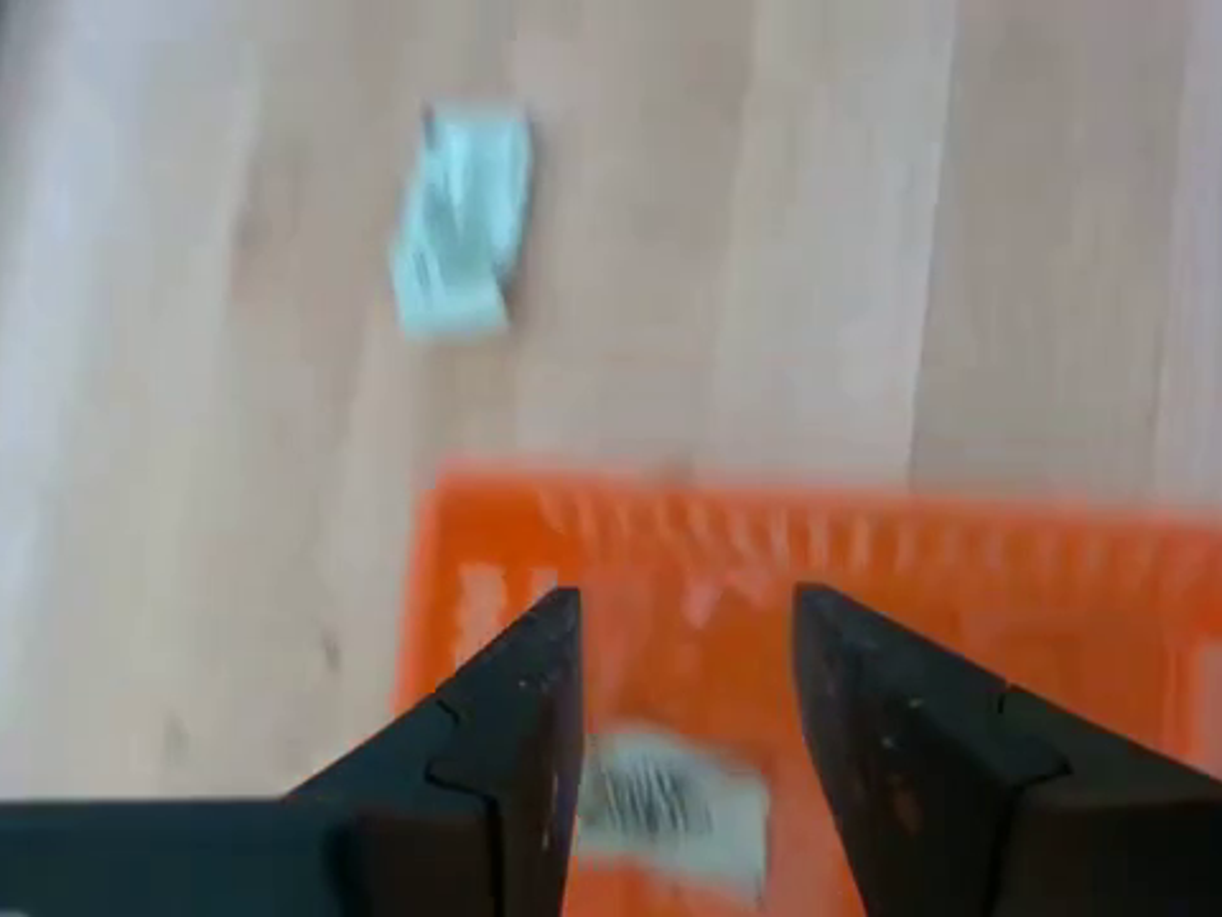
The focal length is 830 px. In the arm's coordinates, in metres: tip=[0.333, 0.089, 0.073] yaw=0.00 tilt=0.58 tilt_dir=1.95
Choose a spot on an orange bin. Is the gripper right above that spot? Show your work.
Orange bin: pixel (1213, 635)
Going straight down, the gripper lands at: (731, 614)
Gap right in the picture ≈ 0.088 m
Gap up in the picture ≈ -0.005 m
Picture right, in the arm's axes = (cos(yaw), sin(yaw)) = (cos(0.00), sin(0.00)) = (1.000, 0.000)
Picture up, in the arm's axes = (-sin(yaw), cos(yaw)) = (0.000, 1.000)
Move = gap right * picture right + gap up * picture up = 0.088 * (1.000, 0.000) + (-0.005) * (0.000, 1.000) = (0.088, -0.005) m
New position = tip + move = (0.333, 0.089) + (0.088, -0.005) = (0.421, 0.084) m
Distance to move = sqrt(0.088^2 + (-0.005)^2) = 0.088 m
Lined up (within 0.02 m)? 0.088 >= 0.02, so no
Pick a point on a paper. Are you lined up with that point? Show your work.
Paper: pixel (454, 255)
Going straight down, the gripper lands at: (731, 614)
Gap right in the picture ≈ -0.068 m
Gap up in the picture ≈ 0.091 m
Picture right, in the arm's axes = (cos(yaw), sin(yaw)) = (cos(0.00), sin(0.00)) = (1.000, 0.000)
Picture up, in the arm's axes = (-sin(yaw), cos(yaw)) = (0.000, 1.000)
Move = gap right * picture right + gap up * picture up = -0.068 * (1.000, 0.000) + 0.091 * (0.000, 1.000) = (-0.068, 0.091) m
New position = tip + move = (0.333, 0.089) + (-0.068, 0.091) = (0.265, 0.180) m
Distance to move = sqrt((-0.068)^2 + 0.091^2) = 0.114 m
Lined up (within 0.02 m)? 0.114 >= 0.02, so no
